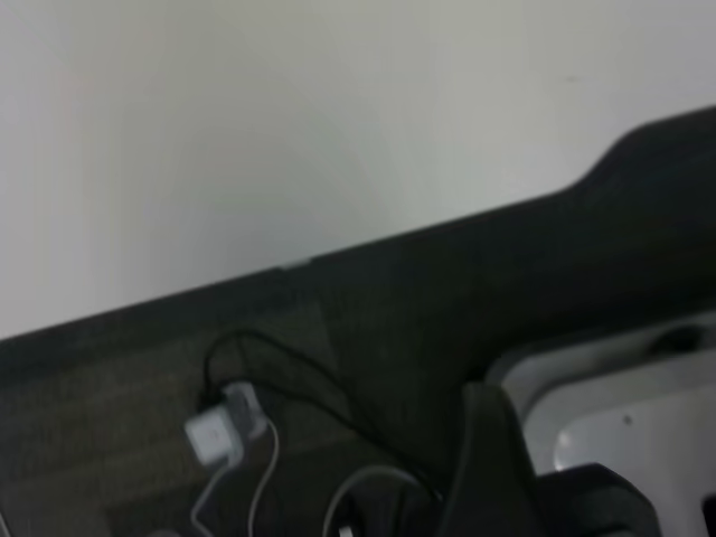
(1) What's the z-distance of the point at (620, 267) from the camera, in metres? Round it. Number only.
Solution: 1.44
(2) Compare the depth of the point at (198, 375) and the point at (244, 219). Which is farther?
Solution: point at (198, 375)
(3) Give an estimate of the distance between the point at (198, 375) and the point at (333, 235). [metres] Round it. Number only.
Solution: 1.12
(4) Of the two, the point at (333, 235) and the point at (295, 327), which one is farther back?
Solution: point at (295, 327)
